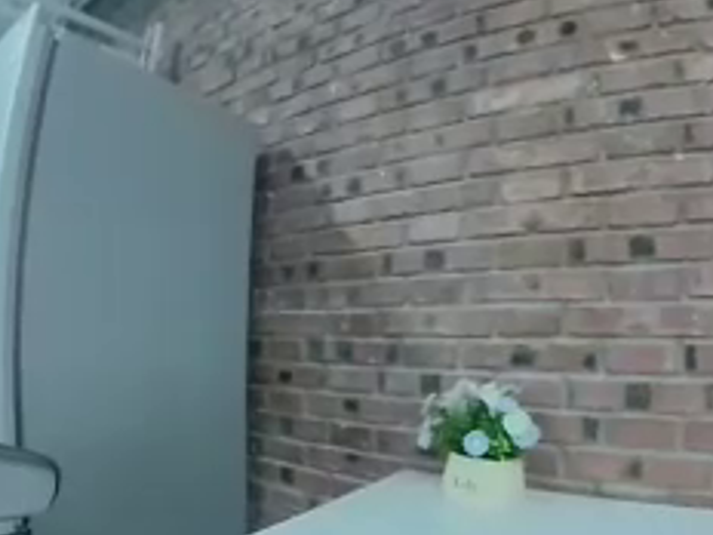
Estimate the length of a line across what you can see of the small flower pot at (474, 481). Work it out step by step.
Real span: about 11.7 cm
Edges: (443, 477), (522, 485)
Span in pixels = sqrt((522 - 443)^2 + (485 - 477)^2) = 79 px
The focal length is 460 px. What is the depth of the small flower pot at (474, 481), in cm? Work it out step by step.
Distance from the camera = focal length * real span / span in pixels = 460 * 11.7 / 79 = 68.1 cm
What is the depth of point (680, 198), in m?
0.635
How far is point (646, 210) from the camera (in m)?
0.661
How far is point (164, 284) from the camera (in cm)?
80.3
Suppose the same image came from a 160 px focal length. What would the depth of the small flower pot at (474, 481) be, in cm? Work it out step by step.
Distance from the camera = focal length * real span / span in pixels = 160 * 11.7 / 79 = 23.7 cm
